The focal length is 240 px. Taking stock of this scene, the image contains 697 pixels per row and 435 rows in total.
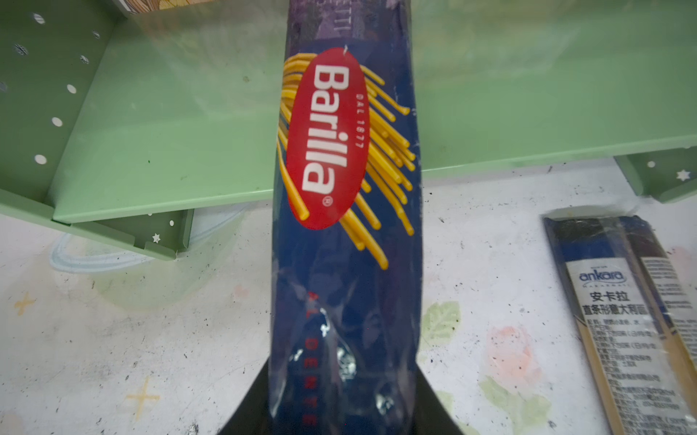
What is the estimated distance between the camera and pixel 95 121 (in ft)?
0.610

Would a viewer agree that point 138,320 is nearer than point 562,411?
No

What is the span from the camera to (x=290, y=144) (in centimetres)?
7.9

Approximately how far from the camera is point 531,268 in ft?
0.744

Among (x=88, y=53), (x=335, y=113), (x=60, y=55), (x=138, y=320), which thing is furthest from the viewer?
(x=138, y=320)

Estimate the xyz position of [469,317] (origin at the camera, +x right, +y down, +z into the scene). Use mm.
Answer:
(115, 90, 218)

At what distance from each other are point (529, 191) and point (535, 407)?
180mm

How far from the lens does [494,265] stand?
0.231 meters

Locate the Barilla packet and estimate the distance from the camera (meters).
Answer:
[345, 189], 0.071 meters

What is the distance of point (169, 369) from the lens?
232 mm

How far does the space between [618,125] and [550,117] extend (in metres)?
0.033

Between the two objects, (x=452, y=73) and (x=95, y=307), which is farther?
(x=95, y=307)

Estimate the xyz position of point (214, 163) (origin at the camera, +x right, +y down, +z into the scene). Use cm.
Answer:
(-8.4, -2.9, 16.1)

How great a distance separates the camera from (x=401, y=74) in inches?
3.38

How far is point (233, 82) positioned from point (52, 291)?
1.031 ft

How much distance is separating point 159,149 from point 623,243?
37.1 centimetres

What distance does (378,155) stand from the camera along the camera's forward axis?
0.075 m

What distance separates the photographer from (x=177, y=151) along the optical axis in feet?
0.551
